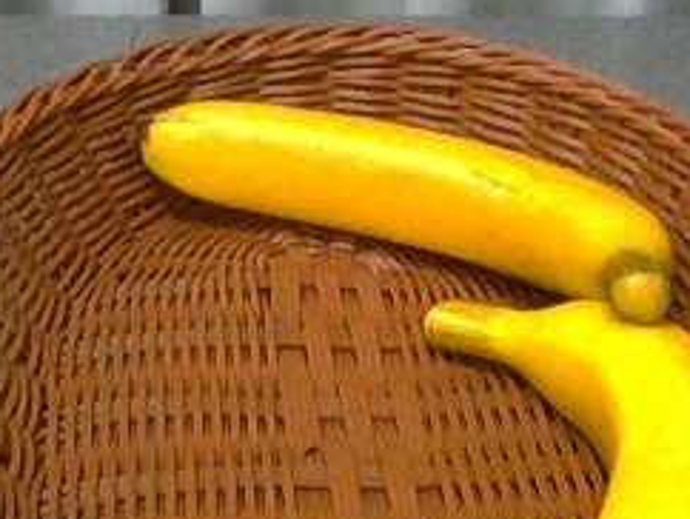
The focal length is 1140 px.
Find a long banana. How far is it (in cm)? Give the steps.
Pixel: (497, 209)
Edge pixels: (153, 117), (672, 262)
Apparent size = sqrt((672 - 153)^2 + (262 - 117)^2) = 539 px
Actual size: about 17.7 cm
Distance from the camera = focal length * actual size / apparent size = 1140 * 17.7 / 539 = 37.4 cm
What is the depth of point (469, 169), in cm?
37.1
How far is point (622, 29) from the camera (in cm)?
63.5
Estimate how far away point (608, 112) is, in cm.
38.6
